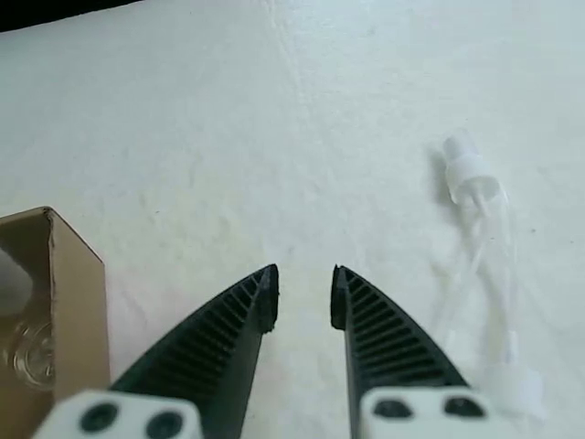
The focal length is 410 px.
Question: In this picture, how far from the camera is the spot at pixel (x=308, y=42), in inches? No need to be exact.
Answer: about 13 in

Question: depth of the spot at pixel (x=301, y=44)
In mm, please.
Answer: about 319 mm

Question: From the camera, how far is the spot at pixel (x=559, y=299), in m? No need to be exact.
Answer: about 0.20 m

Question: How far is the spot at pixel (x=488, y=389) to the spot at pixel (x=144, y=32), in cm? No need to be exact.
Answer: about 34 cm

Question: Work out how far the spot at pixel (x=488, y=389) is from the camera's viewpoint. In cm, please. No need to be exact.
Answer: about 18 cm

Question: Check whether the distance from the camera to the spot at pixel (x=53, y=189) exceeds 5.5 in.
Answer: yes

